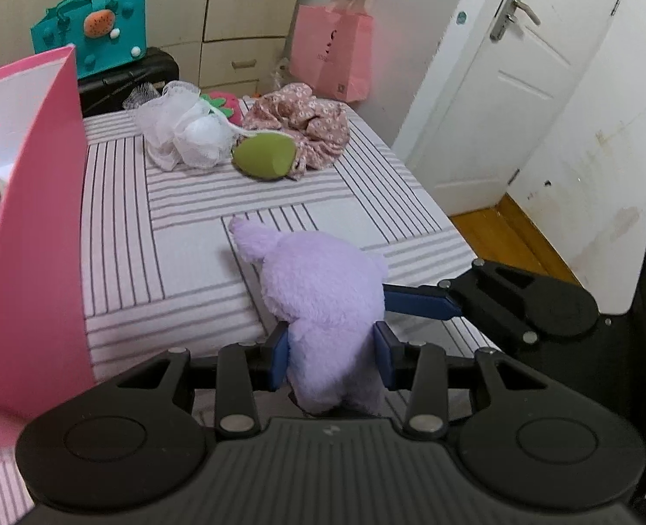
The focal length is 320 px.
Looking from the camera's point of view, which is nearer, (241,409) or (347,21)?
(241,409)

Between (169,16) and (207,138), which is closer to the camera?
(207,138)

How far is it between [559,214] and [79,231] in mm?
1750

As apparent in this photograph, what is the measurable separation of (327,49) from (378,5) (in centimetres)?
20.2

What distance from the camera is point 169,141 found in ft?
0.755

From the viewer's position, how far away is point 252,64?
1031mm

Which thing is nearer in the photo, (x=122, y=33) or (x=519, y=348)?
(x=519, y=348)

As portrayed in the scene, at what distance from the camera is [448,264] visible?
0.274 metres

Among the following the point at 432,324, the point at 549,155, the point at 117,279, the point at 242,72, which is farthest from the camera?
the point at 549,155

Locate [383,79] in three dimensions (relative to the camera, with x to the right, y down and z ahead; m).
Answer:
(0.161, -0.494, 0.761)

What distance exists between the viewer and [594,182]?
105.6cm

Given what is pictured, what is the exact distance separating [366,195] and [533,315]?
0.200 metres

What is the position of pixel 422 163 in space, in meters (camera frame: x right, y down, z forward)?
(0.319, -0.316, 0.967)

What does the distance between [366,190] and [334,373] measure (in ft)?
0.686

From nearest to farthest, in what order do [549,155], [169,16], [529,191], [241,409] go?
[241,409] < [169,16] < [549,155] < [529,191]

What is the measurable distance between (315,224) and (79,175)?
21.0 cm

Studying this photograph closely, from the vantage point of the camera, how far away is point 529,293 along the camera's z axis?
0.144 metres

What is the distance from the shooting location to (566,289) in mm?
135

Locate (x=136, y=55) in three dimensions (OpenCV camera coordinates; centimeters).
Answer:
(-47.4, -51.7, 58.5)

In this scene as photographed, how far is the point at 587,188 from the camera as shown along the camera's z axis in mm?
1100

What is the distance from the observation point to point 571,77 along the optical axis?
884mm

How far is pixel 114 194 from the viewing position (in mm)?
223

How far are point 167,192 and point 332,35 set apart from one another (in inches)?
31.70
